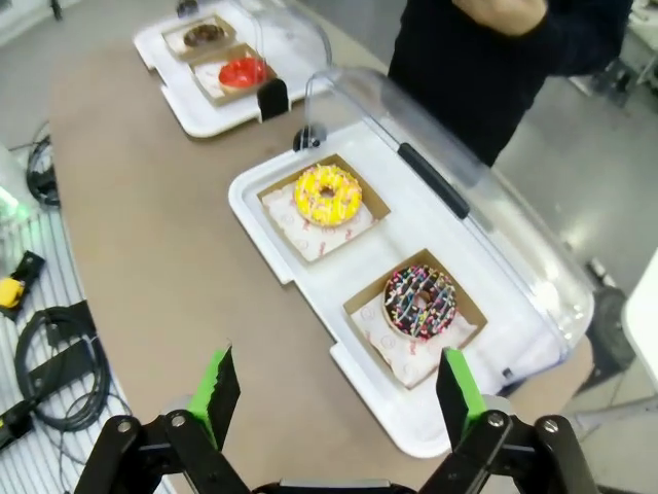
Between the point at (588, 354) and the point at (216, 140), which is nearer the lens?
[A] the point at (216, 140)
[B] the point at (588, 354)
[B]
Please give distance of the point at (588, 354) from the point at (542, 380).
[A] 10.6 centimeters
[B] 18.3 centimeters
[A]
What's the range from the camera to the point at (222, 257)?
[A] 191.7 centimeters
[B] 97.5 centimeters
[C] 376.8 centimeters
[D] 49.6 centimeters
[D]
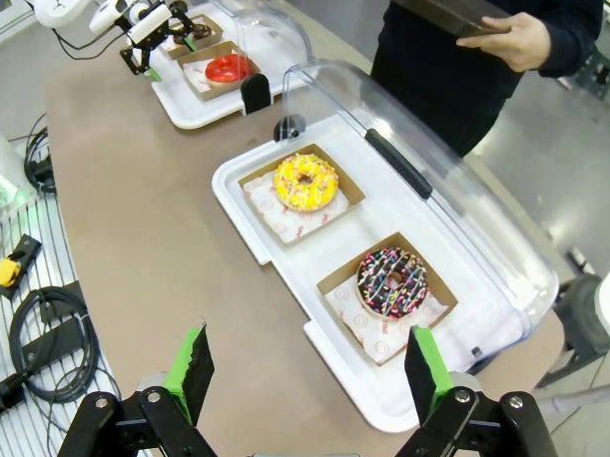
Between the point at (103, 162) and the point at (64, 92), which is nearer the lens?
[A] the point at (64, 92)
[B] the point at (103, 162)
[B]
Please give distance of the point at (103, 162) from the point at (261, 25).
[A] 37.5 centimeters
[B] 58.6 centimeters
[A]
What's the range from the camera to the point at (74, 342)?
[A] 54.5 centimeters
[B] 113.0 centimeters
[A]
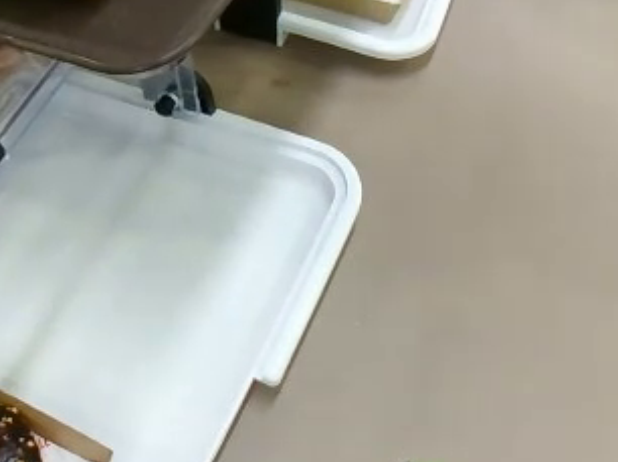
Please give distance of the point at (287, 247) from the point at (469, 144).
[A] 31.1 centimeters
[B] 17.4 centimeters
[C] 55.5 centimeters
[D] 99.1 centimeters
[B]
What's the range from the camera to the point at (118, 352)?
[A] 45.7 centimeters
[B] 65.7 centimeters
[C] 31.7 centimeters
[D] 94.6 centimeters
[A]
